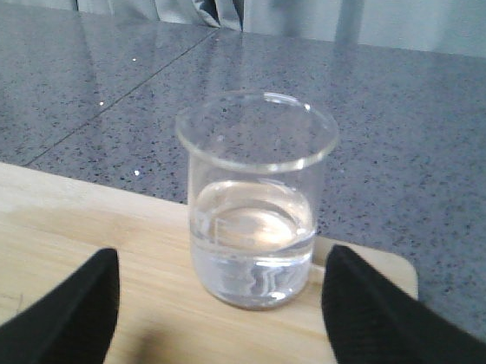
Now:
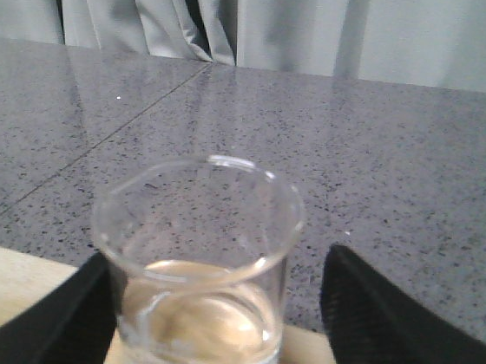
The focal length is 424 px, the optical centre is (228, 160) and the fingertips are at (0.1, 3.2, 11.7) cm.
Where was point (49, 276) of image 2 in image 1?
[96, 194]
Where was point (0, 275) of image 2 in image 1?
[55, 193]
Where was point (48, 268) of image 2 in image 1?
[93, 188]
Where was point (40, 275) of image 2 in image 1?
[88, 193]
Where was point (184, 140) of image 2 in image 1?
[197, 97]
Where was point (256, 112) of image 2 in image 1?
[262, 72]
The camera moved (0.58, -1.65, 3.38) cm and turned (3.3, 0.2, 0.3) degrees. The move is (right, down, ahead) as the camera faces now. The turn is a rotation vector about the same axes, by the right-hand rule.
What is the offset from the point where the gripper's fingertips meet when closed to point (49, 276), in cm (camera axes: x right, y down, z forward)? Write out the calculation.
In image 1: (96, 194)
Lens distortion: small
Corrected for the turn = (96, 194) rotated by (-3.3, -0.2, -0.3) degrees = (94, 219)
Parallax in y = 219 - 276 = -57 px
Pixels from centre = 219 - 160 = 59 px
Depth = (focal length * move down - pixels from centre * move ahead) / parallax = (424 * (-1.65) - 59 * 3.38) / (-57) = (-699.6 - 199.42) / (-57) = -899.02 / (-57) = 15.8 cm
Right of the camera = (x - centre x) * depth / focal length = (49 - 228) * 15.8 / 424 = -6.7 cm
Down from the camera = (y - centre y) * depth / focal length = (276 - 160) * 15.8 / 424 = 4.3 cm
Offset = (right, down, depth) - fingertips = (-6.7, 4.3, 15.8) - (0.1, 3.2, 11.7) = (-6.8, 1.1, 4.1) cm
Between the fingers? no
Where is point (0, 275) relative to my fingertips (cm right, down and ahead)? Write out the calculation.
In image 1: (55, 193)
Lens distortion: small
Corrected for the turn = (55, 193) rotated by (-3.3, -0.2, -0.3) degrees = (52, 219)
Parallax in y = 219 - 275 = -56 px
Pixels from centre = 219 - 160 = 59 px
Depth = (focal length * move down - pixels from centre * move ahead) / parallax = (424 * (-1.65) - 59 * 3.38) / (-56) = (-699.6 - 199.42) / (-56) = -899.02 / (-56) = 16.1 cm
Right of the camera = (x - centre x) * depth / focal length = (0 - 228) * 16.1 / 424 = -8.7 cm
Down from the camera = (y - centre y) * depth / focal length = (275 - 160) * 16.1 / 424 = 4.4 cm
Offset = (right, down, depth) - fingertips = (-8.7, 4.4, 16.1) - (0.1, 3.2, 11.7) = (-8.8, 1.2, 4.4) cm
Between the fingers? no
